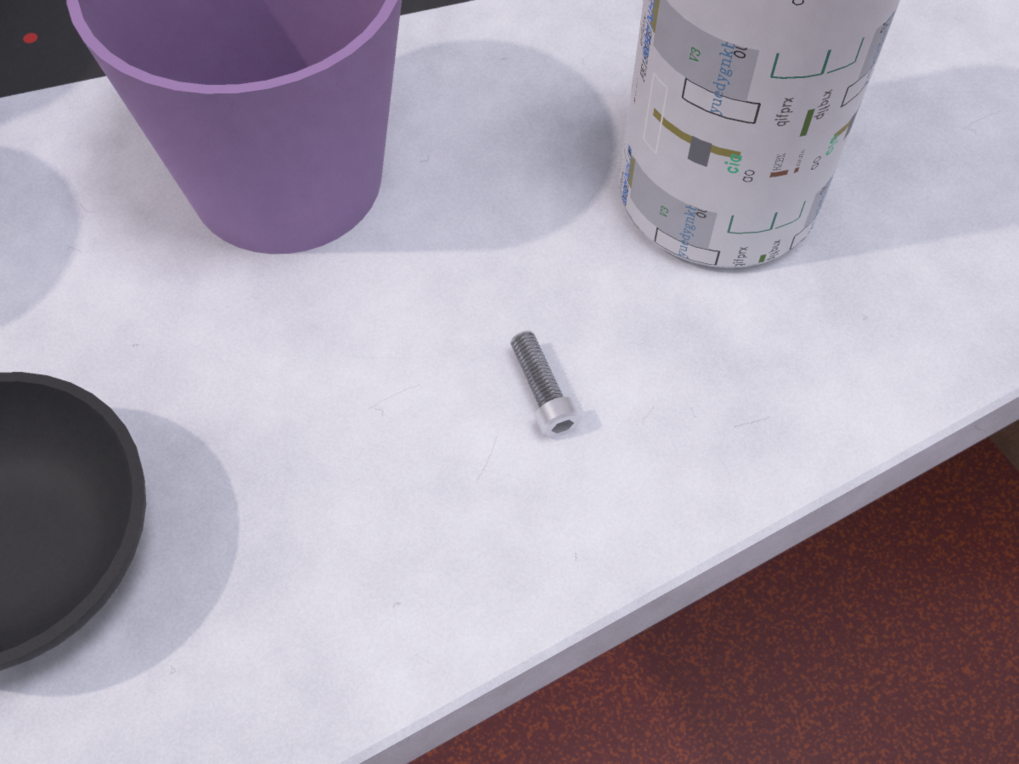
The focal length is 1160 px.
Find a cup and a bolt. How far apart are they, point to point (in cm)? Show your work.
Cup: pixel (261, 135), depth ≈ 30.8 cm
Bolt: pixel (544, 388), depth ≈ 33.4 cm
Offset in the image plane ≈ 10.2 cm
Depth offset = 33.4 - 30.8 = 2.6 cm
Straight-line distance = √(offset in the image plane² + depth offset²) = √(10.2² + 2.6²) = 10.5 cm
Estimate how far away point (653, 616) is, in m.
0.329
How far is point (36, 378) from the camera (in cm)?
31.4
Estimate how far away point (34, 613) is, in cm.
30.4
